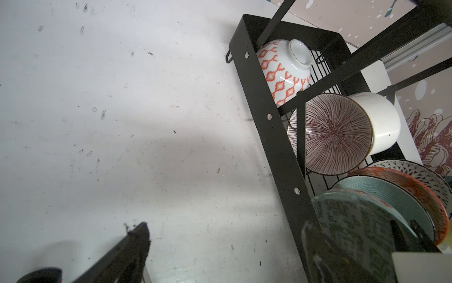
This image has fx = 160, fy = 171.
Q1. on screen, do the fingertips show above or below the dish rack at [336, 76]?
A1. below

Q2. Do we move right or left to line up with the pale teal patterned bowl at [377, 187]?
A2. right

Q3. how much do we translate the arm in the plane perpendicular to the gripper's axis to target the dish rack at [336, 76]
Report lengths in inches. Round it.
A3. 4 in right; 3 in up

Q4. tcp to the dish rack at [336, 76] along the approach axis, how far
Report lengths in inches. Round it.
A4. about 3 in

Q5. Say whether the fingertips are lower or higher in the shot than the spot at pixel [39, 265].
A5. higher

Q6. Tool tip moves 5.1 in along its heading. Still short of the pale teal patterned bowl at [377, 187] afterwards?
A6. no

